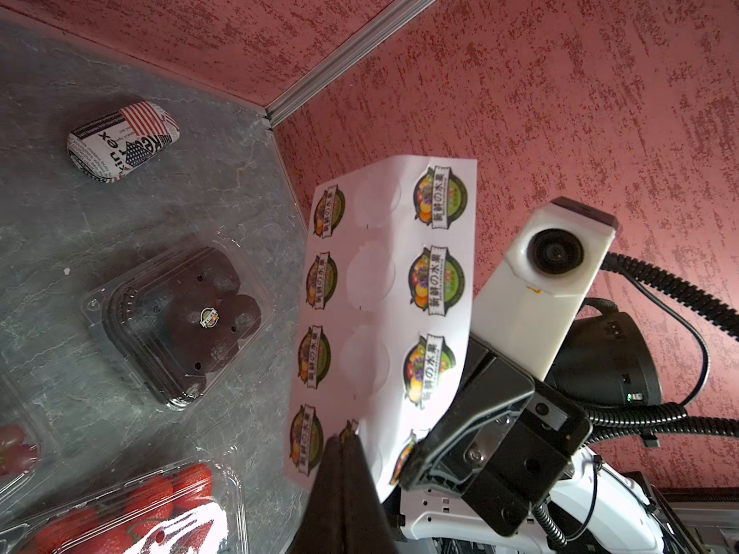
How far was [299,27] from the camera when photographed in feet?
1.867

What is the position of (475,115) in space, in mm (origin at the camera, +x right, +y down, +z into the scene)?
(207, -300, 636)

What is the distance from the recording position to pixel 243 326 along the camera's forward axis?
0.398 metres

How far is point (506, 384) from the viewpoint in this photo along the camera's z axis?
14.4cm

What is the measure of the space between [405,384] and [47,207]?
0.430 metres

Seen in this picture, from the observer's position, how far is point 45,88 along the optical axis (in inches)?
13.10

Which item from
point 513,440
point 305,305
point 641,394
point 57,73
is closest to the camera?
point 305,305

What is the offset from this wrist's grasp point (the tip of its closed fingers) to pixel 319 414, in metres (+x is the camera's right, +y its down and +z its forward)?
(-0.009, -0.007, 0.007)

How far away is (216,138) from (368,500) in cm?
63.6

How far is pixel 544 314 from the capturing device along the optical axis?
16.1 centimetres

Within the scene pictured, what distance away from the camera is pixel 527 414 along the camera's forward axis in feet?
0.545

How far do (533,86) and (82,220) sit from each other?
732mm

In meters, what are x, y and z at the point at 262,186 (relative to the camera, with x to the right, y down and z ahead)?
(-0.228, -0.178, 0.635)

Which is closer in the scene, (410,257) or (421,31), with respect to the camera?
(410,257)

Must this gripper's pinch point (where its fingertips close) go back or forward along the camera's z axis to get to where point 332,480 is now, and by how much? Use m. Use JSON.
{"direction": "back", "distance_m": 0.021}

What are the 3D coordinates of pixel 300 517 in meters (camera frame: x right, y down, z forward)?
(-0.112, 0.360, 0.491)

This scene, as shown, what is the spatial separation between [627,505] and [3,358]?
604 millimetres

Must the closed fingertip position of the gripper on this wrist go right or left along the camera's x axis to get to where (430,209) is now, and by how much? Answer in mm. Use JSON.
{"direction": "right", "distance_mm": 27}

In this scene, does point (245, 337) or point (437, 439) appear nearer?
point (437, 439)

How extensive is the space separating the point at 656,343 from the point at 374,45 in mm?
770

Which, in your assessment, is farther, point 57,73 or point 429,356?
point 57,73

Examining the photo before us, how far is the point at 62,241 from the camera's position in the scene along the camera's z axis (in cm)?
31.0

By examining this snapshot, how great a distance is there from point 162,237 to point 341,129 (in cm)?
48.5

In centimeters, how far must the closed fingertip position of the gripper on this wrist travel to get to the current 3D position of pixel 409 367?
3.2

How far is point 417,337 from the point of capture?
0.094 meters

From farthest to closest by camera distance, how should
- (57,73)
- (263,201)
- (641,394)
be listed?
(263,201) > (57,73) > (641,394)

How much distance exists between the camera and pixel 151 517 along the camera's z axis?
0.264 m
